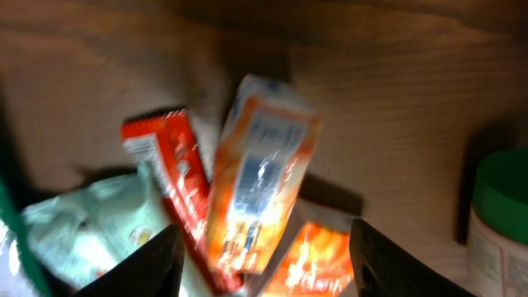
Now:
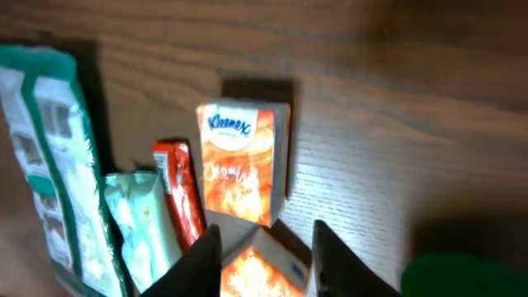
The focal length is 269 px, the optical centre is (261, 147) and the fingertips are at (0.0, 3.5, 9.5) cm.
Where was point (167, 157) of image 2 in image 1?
[154, 141]
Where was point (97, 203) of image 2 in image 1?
[18, 266]
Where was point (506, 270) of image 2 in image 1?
out of view
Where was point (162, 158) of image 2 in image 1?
[144, 146]
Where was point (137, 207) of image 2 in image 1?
[122, 234]
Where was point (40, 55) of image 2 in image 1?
out of view
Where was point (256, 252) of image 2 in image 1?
[314, 224]
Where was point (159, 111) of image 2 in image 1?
[124, 72]
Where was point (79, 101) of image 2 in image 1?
out of view
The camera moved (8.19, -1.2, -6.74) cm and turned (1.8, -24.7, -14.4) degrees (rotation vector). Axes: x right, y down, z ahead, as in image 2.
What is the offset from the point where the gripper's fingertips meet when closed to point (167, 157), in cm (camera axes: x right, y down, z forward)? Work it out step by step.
Match in image 1: (154, 141)
Lens distortion: small
Corrected for the turn = (154, 141) rotated by (-1.8, 24.7, 14.4) degrees = (277, 139)
Parallax in x = 277 - 167 = 110 px
Pixels from centre = 277 - 261 = 16 px
Depth = (focal length * move right - pixels from centre * move ahead) / parallax = (269 * 8.19 - 16 * (-6.74)) / 110 = (2203.11 - (-107.84)) / 110 = 2310.95 / 110 = 21.0 cm
Right of the camera = (x - centre x) * depth / focal length = (167 - 261) * 21.0 / 269 = -7.3 cm
Down from the camera = (y - centre y) * depth / focal length = (157 - 147) * 21.0 / 269 = 0.8 cm
Offset = (right, down, depth) - fingertips = (-7.3, 0.8, 21.0) - (0.0, 3.5, 9.5) = (-7.3, -2.7, 11.5) cm
Would the fingertips close on that exact spot? no
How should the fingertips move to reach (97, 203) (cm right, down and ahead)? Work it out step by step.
Match in image 1: (18, 266)
Lens distortion: small
Corrected for the turn = (18, 266) rotated by (-1.8, 24.7, 14.4) degrees = (159, 209)
Parallax in x = 159 - 97 = 62 px
Pixels from centre = 159 - 261 = -102 px
Depth = (focal length * move right - pixels from centre * move ahead) / parallax = (269 * 8.19 - (-102) * (-6.74)) / 62 = (2203.11 - 687.48) / 62 = 1515.63 / 62 = 24.4 cm
Right of the camera = (x - centre x) * depth / focal length = (97 - 261) * 24.4 / 269 = -14.9 cm
Down from the camera = (y - centre y) * depth / focal length = (203 - 147) * 24.4 / 269 = 5.1 cm
Offset = (right, down, depth) - fingertips = (-14.9, 5.1, 24.4) - (0.0, 3.5, 9.5) = (-14.9, 1.6, 14.9) cm
Would the fingertips close on that exact spot? no
